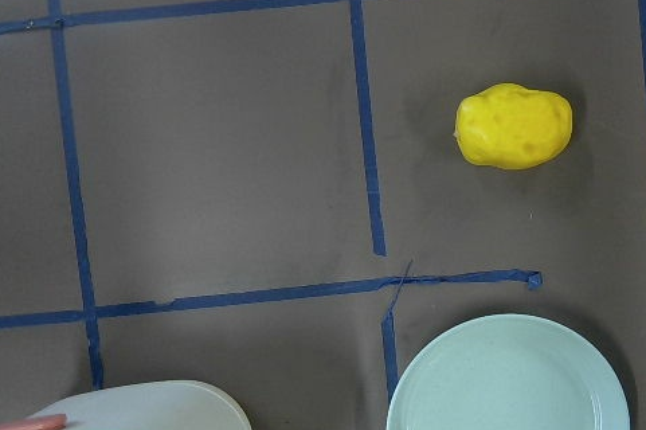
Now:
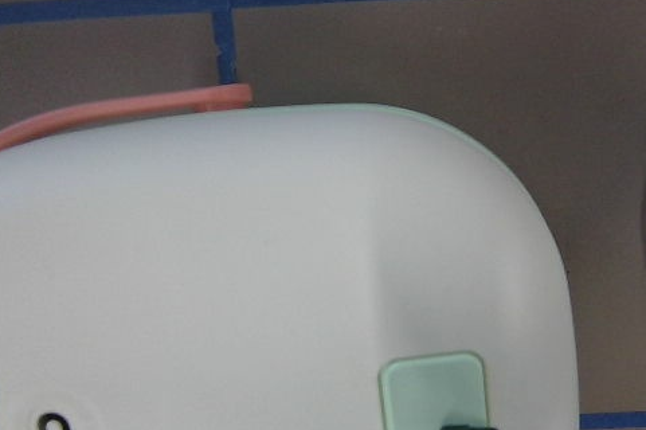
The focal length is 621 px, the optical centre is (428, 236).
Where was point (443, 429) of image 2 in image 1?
out of view
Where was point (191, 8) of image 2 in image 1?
[73, 319]
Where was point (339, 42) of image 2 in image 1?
[161, 334]
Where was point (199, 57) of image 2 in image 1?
[78, 347]
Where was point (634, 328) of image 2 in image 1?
out of view
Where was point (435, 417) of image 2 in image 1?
out of view
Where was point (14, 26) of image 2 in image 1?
out of view
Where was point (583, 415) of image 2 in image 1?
out of view
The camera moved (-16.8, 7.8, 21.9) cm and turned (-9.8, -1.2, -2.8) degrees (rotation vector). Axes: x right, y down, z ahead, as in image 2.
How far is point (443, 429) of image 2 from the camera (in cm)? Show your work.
In image 1: out of view, so can't triangulate
Depth: about 15.0 cm
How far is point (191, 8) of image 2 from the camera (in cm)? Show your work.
In image 1: (73, 319)
Lens distortion: small
Corrected for the turn = (73, 319) rotated by (9.8, 1.2, 2.8) degrees = (91, 195)
Disparity in y = 195 - 8 = 187 px
Pixels from centre = 195 - 236 = -41 px
Depth = (focal length * move down - pixels from centre * move ahead) / disparity = (621 * 7.8 - (-41) * 21.9) / 187 = (4843.8 - (-897.9)) / 187 = 5741.7 / 187 = 30.7 cm
